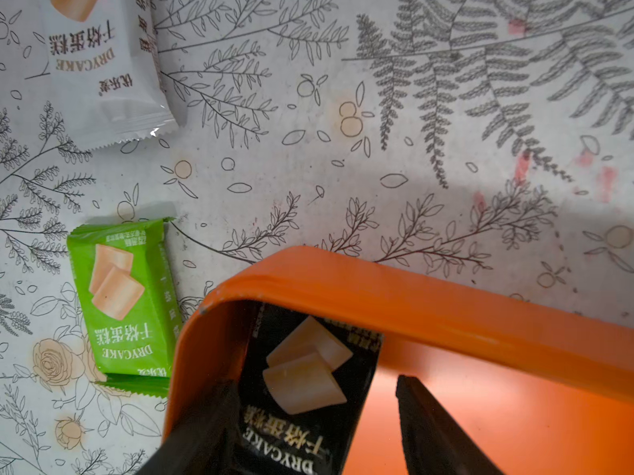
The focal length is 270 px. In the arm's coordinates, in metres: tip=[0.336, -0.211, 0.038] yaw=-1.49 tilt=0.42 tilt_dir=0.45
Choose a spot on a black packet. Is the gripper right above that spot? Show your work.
Black packet: at (285, 443)
Where the gripper would land: (310, 387)
Gap right in the image: about -0.007 m
Gap up in the image: about -0.013 m
Image right, in the arm's axes = (cos(yaw), sin(yaw)) = (cos(-1.49), sin(-1.49)) = (0.081, -0.997)
Image up, in the arm's axes = (-sin(yaw), cos(yaw)) = (0.997, 0.081)
Move = gap right * image right + gap up * image up = -0.007 * (0.081, -0.997) + (-0.013) * (0.997, 0.081) = (-0.014, 0.006) m
Target = tip + move = (0.336, -0.211) + (-0.014, 0.006) = (0.322, -0.205) m
Distance to move = sqrt((-0.014)^2 + 0.006^2) = 0.015 m
Lined up (within 0.02 m)? 0.015 < 0.02, so yes
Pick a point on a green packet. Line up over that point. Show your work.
Green packet: at (122, 272)
Where the gripper would land: (310, 387)
Gap right in the image: about -0.088 m
Gap up in the image: about 0.033 m
Image right, in the arm's axes = (cos(yaw), sin(yaw)) = (cos(-1.49), sin(-1.49)) = (0.081, -0.997)
Image up, in the arm's axes = (-sin(yaw), cos(yaw)) = (0.997, 0.081)
Move = gap right * image right + gap up * image up = -0.088 * (0.081, -0.997) + 0.033 * (0.997, 0.081) = (0.026, 0.090) m
Target = tip + move = (0.336, -0.211) + (0.026, 0.090) = (0.362, -0.121) m
Distance to move = sqrt(0.026^2 + 0.090^2) = 0.094 m
Lined up already (within 0.02 m)? 0.094 >= 0.02, so no
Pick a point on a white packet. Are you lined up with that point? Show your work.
White packet: at (100, 40)
Where the gripper would land: (310, 387)
Gap right in the image: about -0.089 m
Gap up in the image: about 0.125 m
Image right, in the arm's axes = (cos(yaw), sin(yaw)) = (cos(-1.49), sin(-1.49)) = (0.081, -0.997)
Image up, in the arm's axes = (-sin(yaw), cos(yaw)) = (0.997, 0.081)
Move = gap right * image right + gap up * image up = -0.089 * (0.081, -0.997) + 0.125 * (0.997, 0.081) = (0.117, 0.099) m
Target = tip + move = (0.336, -0.211) + (0.117, 0.099) = (0.453, -0.112) m
Distance to move = sqrt(0.117^2 + 0.099^2) = 0.153 m
Lined up (within 0.02 m)? 0.153 >= 0.02, so no
